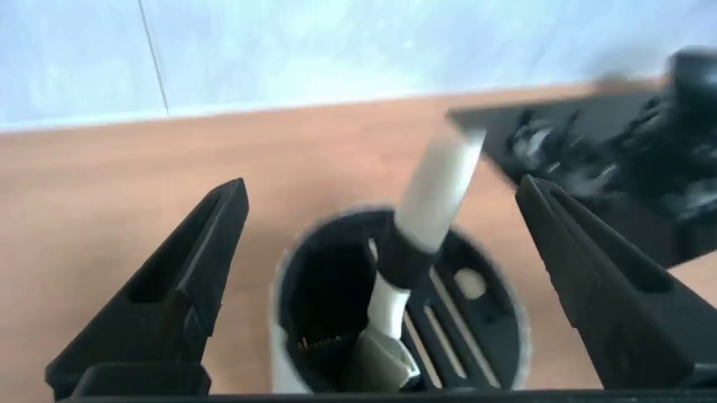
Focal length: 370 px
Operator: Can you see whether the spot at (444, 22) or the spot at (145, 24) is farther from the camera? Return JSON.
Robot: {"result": "spot at (444, 22)"}
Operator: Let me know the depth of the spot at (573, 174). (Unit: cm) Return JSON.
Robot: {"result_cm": 55.5}
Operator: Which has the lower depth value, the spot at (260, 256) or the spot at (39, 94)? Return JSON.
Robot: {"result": "spot at (260, 256)"}
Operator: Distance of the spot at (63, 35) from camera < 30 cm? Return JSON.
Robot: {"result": false}
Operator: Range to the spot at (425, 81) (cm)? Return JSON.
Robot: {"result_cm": 71.5}
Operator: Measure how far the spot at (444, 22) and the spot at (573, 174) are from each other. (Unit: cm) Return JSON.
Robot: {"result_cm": 34.0}
